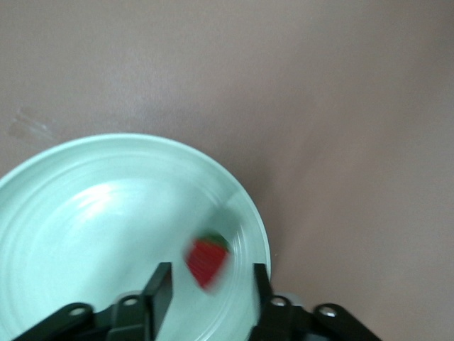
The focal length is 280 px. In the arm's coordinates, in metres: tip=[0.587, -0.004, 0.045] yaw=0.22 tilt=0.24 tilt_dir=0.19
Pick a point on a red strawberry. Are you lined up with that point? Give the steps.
Red strawberry: at (208, 252)
Spot straight below the gripper: (203, 255)
Error right in the picture ≈ 0.005 m
Error up in the picture ≈ 0.002 m
Picture right, in the arm's axes = (cos(yaw), sin(yaw)) = (cos(0.22), sin(0.22)) = (0.976, 0.218)
Picture up, in the arm's axes = (-sin(yaw), cos(yaw)) = (-0.218, 0.976)
Move = error right * picture right + error up * picture up = 0.005 * (0.976, 0.218) + 0.002 * (-0.218, 0.976) = (0.004, 0.003) m
Goal = tip + move = (0.587, -0.004) + (0.004, 0.003) = (0.591, -0.001) m
Length of the move = sqrt(0.004^2 + 0.003^2) = 0.005 m
Lined up (within 0.02 m)? 0.005 < 0.02, so yes
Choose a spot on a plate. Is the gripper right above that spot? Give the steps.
Plate: at (101, 207)
Spot straight below the gripper: (203, 255)
Error right in the picture ≈ -0.069 m
Error up in the picture ≈ 0.037 m
Picture right, in the arm's axes = (cos(yaw), sin(yaw)) = (cos(0.22), sin(0.22)) = (0.976, 0.218)
Picture up, in the arm's axes = (-sin(yaw), cos(yaw)) = (-0.218, 0.976)
Move = error right * picture right + error up * picture up = -0.069 * (0.976, 0.218) + 0.037 * (-0.218, 0.976) = (-0.075, 0.021) m
Goal = tip + move = (0.587, -0.004) + (-0.075, 0.021) = (0.512, 0.017) m
Length of the move = sqrt((-0.075)^2 + 0.021^2) = 0.078 m
Lined up (within 0.02 m)? 0.078 >= 0.02, so no
